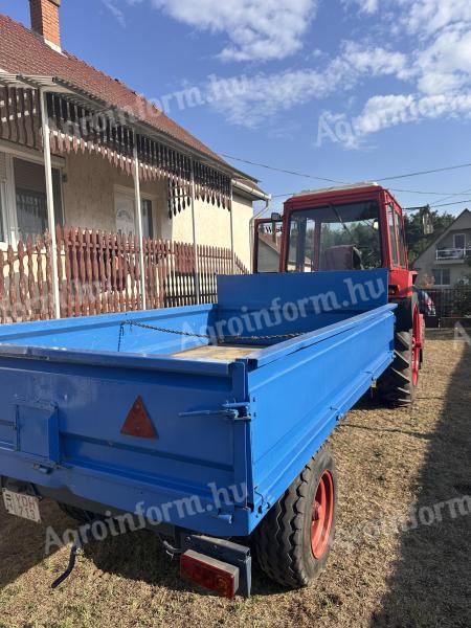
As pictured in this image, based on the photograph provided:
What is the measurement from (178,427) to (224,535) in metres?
0.41

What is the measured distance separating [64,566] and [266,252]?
7021 millimetres

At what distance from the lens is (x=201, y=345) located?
4.68 meters

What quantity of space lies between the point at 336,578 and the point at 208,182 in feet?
26.0

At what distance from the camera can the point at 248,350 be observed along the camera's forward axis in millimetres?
4422

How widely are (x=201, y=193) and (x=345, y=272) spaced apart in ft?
17.1

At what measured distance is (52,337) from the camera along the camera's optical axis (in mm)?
2875

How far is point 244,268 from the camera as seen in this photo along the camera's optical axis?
11344 mm

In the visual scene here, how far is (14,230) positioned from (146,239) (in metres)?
2.01

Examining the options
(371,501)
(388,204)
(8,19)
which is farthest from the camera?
(8,19)

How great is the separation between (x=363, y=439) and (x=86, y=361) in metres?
3.13

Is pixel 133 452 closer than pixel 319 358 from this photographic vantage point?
Yes

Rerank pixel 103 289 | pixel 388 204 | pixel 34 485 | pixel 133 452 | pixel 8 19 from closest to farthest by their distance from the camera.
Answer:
pixel 133 452
pixel 34 485
pixel 388 204
pixel 103 289
pixel 8 19

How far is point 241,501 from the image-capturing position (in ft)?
4.93

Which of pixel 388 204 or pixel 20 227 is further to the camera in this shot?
pixel 20 227

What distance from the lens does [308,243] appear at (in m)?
5.50

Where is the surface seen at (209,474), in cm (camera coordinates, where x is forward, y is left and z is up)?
(158, 9, -58)

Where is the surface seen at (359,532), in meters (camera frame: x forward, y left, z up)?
(2.66, -0.76, -1.33)

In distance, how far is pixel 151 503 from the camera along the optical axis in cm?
168

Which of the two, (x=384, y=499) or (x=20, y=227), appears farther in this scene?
(x=20, y=227)

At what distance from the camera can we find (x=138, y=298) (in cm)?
710

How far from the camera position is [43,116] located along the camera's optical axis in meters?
5.08

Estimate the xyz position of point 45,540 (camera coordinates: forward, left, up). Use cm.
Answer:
(267, 116, -139)
